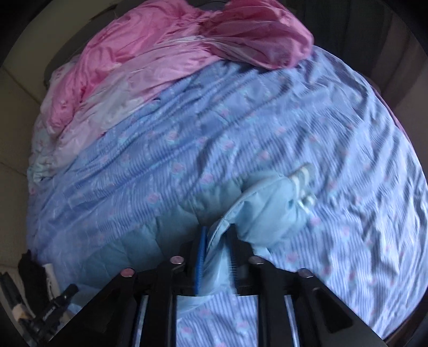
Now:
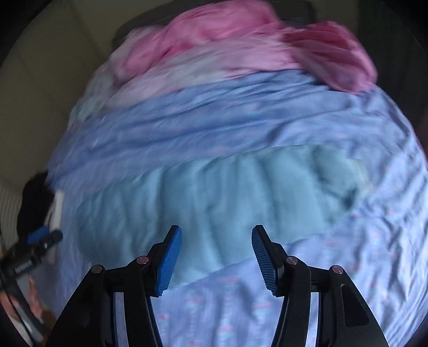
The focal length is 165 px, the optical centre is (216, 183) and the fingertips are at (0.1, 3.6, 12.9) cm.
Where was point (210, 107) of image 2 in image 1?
[134, 148]
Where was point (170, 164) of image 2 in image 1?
[118, 223]
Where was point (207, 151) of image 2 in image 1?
[143, 199]
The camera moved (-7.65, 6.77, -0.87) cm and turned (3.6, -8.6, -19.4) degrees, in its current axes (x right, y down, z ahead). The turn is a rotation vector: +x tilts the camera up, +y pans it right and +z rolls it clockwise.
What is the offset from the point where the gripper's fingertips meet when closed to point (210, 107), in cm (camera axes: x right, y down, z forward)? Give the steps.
Match in image 1: (134, 148)
Lens distortion: too large to triangulate
Estimated depth ~ 31.0 cm
Right of the camera ~ -1.3 cm
Down from the camera ~ -15.4 cm
Offset = (right, down, depth) - fingertips = (-1.3, -15.4, 31.0) - (0.1, 3.6, 12.9) = (-1.4, -19.0, 18.1) cm
Between the fingers? no
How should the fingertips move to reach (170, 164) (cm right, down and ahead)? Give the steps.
Match in image 1: (118, 223)
Lens distortion: large, but it mostly cancels out here
Corrected for the turn = (118, 223) rotated by (-3.6, 8.6, 19.4) degrees = (139, 202)
Shift in y = 202 - 164 = 38 px
Pixels from centre = 202 - 183 = 19 px
Depth = (focal length * move down - pixels from centre * move ahead) / shift = (165 * 6.77 - 19 * (-0.87)) / 38 = (1117.05 - (-16.53)) / 38 = 1133.58 / 38 = 29.8 cm
Right of the camera ~ -8.5 cm
Down from the camera ~ -3.5 cm
Offset = (right, down, depth) - fingertips = (-8.5, -3.5, 29.8) - (0.1, 3.6, 12.9) = (-8.6, -7.1, 16.9) cm
Between the fingers? no
